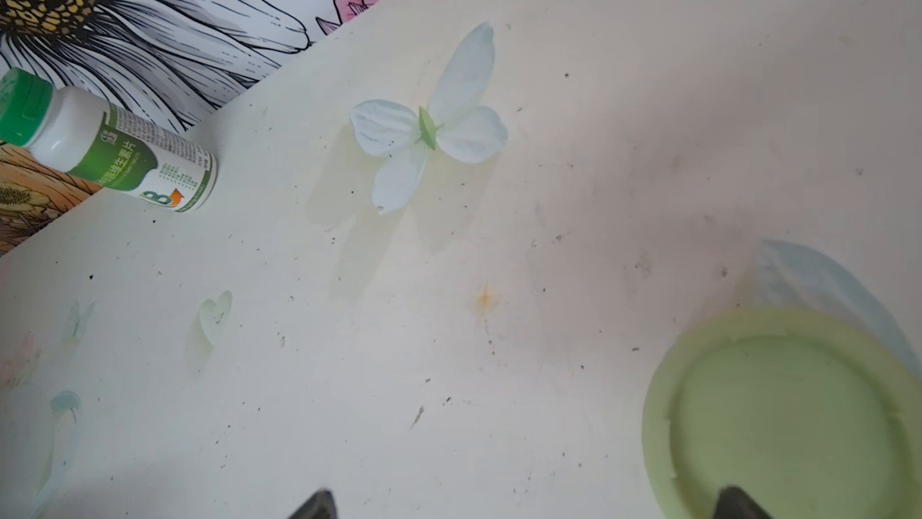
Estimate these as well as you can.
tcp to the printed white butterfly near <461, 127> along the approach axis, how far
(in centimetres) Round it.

18 cm.

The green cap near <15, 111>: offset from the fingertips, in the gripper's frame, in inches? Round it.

11 in to the left, 2 in up, 7 in forward.

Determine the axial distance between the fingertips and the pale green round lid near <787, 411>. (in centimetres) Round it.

4 cm.

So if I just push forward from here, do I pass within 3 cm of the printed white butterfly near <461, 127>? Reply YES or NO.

NO.

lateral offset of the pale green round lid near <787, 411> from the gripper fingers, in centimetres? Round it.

8 cm to the right.

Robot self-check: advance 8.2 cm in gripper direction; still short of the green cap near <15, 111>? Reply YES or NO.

YES.

